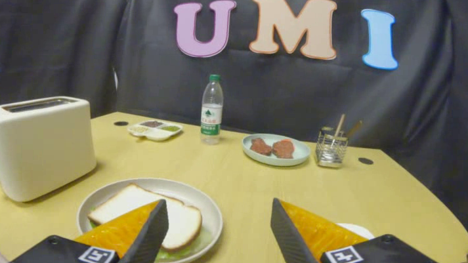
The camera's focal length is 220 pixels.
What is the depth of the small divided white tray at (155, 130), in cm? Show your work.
True span ≈ 19.0 cm
Opposite edges: (127, 130), (182, 130)
Span in pixels = 182 - 127 = 55 px
Distance from the camera = focal length × true span / span in pixels = 220 × 19.0 / 55 = 76.0 cm
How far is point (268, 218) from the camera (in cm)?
33.7
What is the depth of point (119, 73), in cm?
106.6
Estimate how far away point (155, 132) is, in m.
0.69
